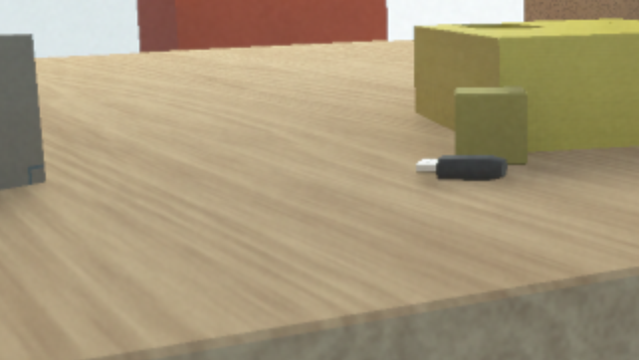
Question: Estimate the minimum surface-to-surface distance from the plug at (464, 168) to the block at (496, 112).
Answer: around 2.4 cm

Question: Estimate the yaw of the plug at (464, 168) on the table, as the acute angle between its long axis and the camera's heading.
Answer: around 71 deg

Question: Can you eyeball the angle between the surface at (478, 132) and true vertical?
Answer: around 0 deg

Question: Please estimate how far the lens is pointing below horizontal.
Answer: around 9 deg

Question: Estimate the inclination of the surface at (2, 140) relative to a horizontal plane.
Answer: around 90 deg

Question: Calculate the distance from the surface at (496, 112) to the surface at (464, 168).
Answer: around 4.9 cm

